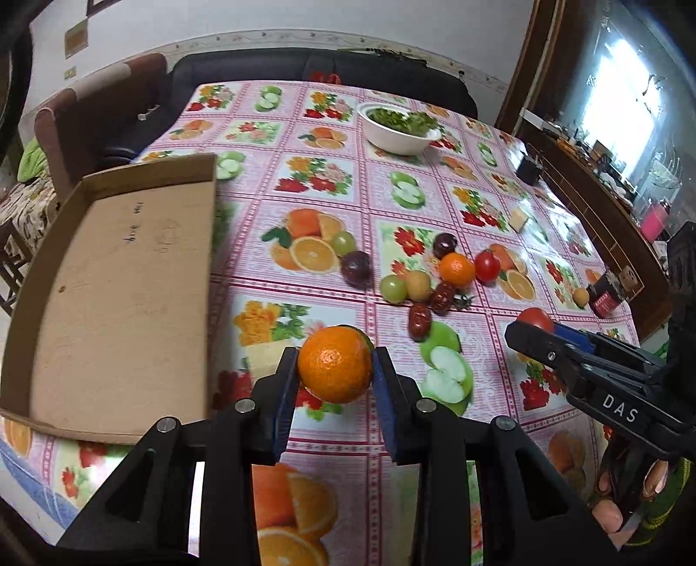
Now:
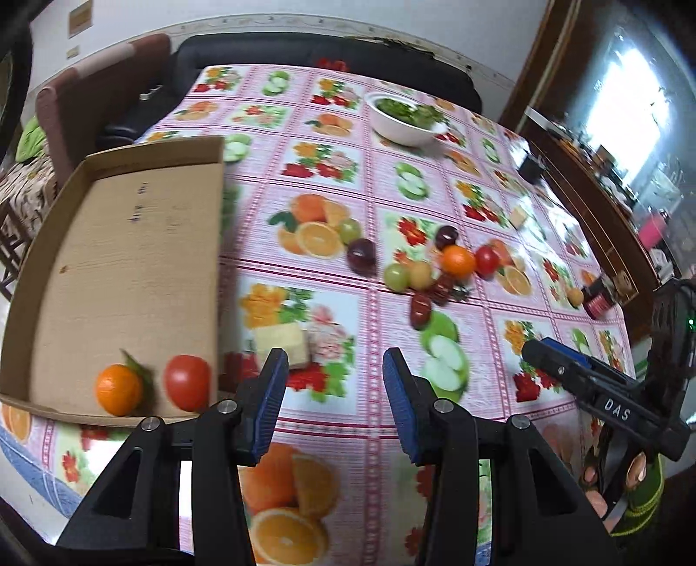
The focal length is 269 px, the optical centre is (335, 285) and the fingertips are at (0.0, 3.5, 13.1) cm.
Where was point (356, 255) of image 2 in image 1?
[352, 268]
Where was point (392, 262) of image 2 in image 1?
[389, 274]
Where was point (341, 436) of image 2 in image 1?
[339, 454]
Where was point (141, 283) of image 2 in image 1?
[136, 303]
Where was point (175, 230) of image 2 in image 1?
[169, 250]
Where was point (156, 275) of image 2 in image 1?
[150, 295]
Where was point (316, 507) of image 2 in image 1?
[314, 526]
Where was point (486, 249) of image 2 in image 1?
[486, 255]
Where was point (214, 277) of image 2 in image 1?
[206, 296]
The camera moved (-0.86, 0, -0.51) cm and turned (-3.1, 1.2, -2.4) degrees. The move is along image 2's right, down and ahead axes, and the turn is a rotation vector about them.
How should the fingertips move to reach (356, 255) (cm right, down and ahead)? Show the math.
Match in image 1: (352, 268)
Lens distortion: small
With the camera's turn undone = (352, 268) rotated by (3.1, -1.2, 2.4) degrees = (347, 254)
Shift in x = 347 - 356 = -9 px, too small to triangulate
Depth by eye ~ 22.4 cm
Right of the camera = (x - centre x) * depth / focal length = (356 - 335) * 22.4 / 269 = 1.7 cm
Down from the camera = (y - centre y) * depth / focal length = (255 - 285) * 22.4 / 269 = -2.5 cm
Offset = (right, down, depth) - fingertips = (1.7, -2.5, 22.4) - (0.0, 3.5, 13.1) = (1.7, -6.0, 9.3) cm
Between the fingers? no
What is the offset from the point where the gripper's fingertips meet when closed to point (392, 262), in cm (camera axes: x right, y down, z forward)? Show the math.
Match in image 1: (389, 274)
Lens distortion: small
With the camera's turn undone = (389, 274) rotated by (3.1, -1.2, 2.4) degrees = (384, 262)
Shift in x = 384 - 392 = -8 px, too small to triangulate
Depth by eye ~ 25.3 cm
Right of the camera = (x - centre x) * depth / focal length = (392 - 335) * 25.3 / 269 = 5.4 cm
Down from the camera = (y - centre y) * depth / focal length = (262 - 285) * 25.3 / 269 = -2.2 cm
Offset = (right, down, depth) - fingertips = (5.4, -2.2, 25.3) - (0.0, 3.5, 13.1) = (5.4, -5.7, 12.2) cm
Between the fingers? no
